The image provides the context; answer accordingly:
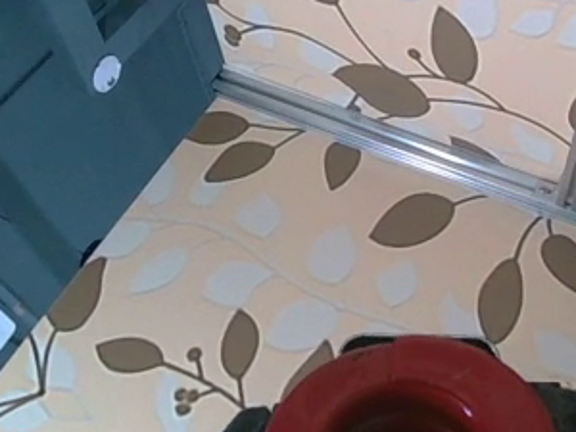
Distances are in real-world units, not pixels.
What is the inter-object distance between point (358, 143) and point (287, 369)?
316 millimetres

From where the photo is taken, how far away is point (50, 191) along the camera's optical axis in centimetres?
278.5

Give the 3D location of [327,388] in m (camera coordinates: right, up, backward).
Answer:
(0.005, -0.020, -0.088)

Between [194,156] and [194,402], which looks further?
[194,156]

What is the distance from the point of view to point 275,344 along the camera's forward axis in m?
0.86

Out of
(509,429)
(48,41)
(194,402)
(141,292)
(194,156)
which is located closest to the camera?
(509,429)

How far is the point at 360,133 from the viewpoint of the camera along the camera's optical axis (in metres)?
0.98

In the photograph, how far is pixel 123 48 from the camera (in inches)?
96.50

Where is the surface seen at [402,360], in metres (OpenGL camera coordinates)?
(0.014, -0.017, -0.089)

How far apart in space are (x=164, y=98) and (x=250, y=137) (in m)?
2.11

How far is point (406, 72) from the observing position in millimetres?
858

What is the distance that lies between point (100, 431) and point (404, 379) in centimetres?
80.5

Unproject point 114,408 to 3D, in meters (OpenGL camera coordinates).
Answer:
(-0.183, -0.205, -0.847)

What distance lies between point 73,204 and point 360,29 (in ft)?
7.39

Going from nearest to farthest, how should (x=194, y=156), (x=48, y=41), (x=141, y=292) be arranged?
(x=141, y=292), (x=194, y=156), (x=48, y=41)

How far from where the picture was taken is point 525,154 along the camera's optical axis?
86.8 cm

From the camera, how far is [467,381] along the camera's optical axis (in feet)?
0.28

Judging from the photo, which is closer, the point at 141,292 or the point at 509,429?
the point at 509,429

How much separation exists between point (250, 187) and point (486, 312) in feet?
1.11

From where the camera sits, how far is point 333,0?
0.83 metres

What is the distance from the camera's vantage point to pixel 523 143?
854 mm

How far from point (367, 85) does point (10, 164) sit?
6.409ft
